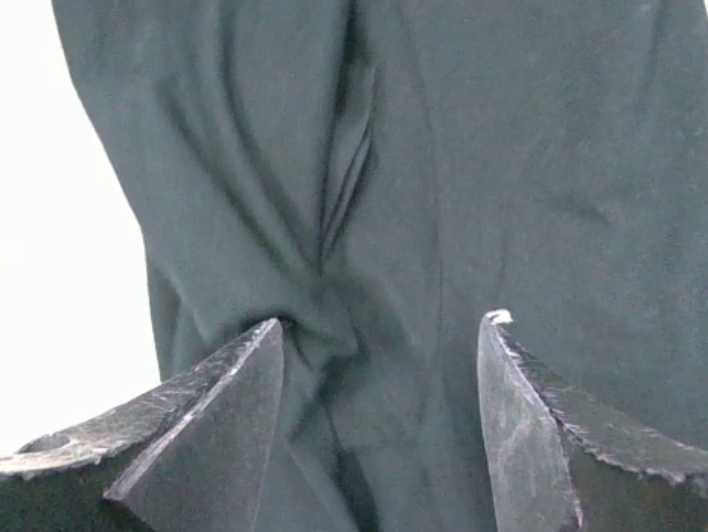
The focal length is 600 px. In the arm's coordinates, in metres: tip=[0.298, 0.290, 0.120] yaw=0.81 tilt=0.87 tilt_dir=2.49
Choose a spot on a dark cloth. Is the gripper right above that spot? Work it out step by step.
Dark cloth: pixel (389, 121)
Where the gripper would land: (420, 304)
Gap right in the image ≈ -0.012 m
Gap up in the image ≈ 0.075 m
Image right, in the arm's axes = (cos(yaw), sin(yaw)) = (cos(0.81), sin(0.81)) = (0.689, 0.724)
Image up, in the arm's axes = (-sin(yaw), cos(yaw)) = (-0.724, 0.689)
Move = gap right × image right + gap up × image up = -0.012 × (0.689, 0.724) + 0.075 × (-0.724, 0.689) = (-0.063, 0.043) m
New position = tip + move = (0.298, 0.290) + (-0.063, 0.043) = (0.235, 0.333) m
Distance to move = √((-0.063)² + 0.043²) = 0.076 m
Lined up (within 0.02 m)? 0.076 ≥ 0.02, so no
